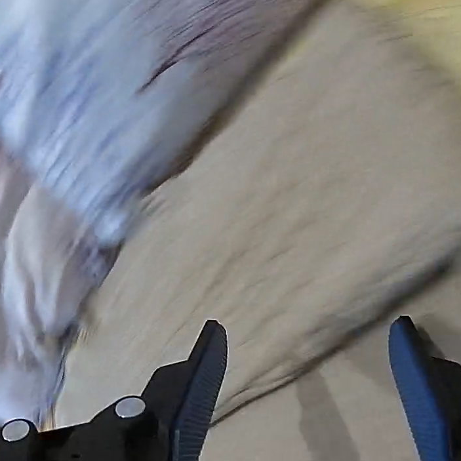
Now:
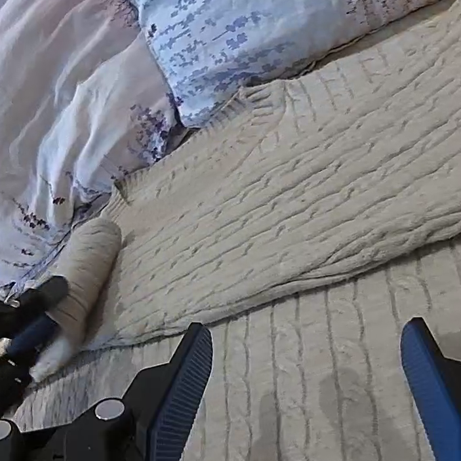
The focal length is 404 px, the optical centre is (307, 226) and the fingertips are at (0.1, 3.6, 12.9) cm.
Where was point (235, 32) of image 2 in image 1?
[108, 151]
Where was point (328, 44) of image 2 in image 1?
[198, 124]
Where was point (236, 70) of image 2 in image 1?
[128, 183]
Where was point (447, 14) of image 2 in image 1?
[303, 56]
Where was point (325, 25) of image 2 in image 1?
[182, 113]
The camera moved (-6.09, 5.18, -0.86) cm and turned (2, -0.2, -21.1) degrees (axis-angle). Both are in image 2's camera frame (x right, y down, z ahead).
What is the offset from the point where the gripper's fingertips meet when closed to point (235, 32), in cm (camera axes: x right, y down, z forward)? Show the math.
Same point in image 1: (108, 151)
Lens distortion: too large to triangulate
Estimated depth ≈ 27.0 cm
Right of the camera ≈ -5.3 cm
Down from the camera ≈ -14.3 cm
From the fingertips = (right, down, depth) − fingertips = (-5.3, -14.3, 27.0) − (0.1, 3.6, 12.9) = (-5.4, -17.9, 14.1) cm
Between the fingers? no
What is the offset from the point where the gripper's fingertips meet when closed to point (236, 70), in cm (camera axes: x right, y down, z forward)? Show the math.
Same point in image 1: (128, 183)
Lens distortion: too large to triangulate
Estimated depth ≈ 28.8 cm
Right of the camera ≈ -5.4 cm
Down from the camera ≈ -11.9 cm
From the fingertips = (right, down, depth) − fingertips = (-5.4, -11.9, 28.8) − (0.1, 3.6, 12.9) = (-5.5, -15.5, 15.9) cm
Between the fingers? no
